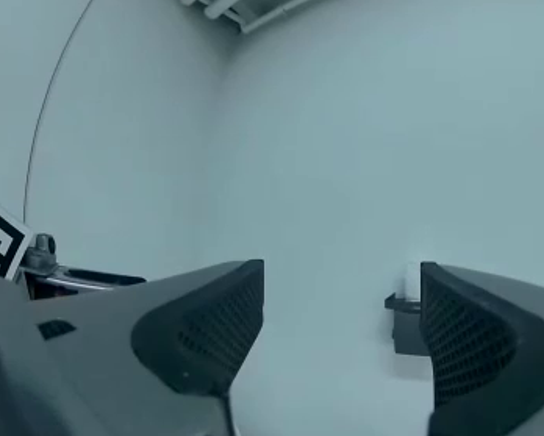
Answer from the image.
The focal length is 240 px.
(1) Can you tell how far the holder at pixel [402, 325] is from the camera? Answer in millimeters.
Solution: 469mm
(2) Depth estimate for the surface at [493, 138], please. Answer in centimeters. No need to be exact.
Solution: 41cm
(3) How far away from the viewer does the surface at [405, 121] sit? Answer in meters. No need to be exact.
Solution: 0.58m
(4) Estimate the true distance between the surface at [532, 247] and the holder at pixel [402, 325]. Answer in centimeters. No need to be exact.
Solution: 35cm
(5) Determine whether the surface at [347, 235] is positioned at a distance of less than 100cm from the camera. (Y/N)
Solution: Y
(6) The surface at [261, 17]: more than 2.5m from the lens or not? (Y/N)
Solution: N
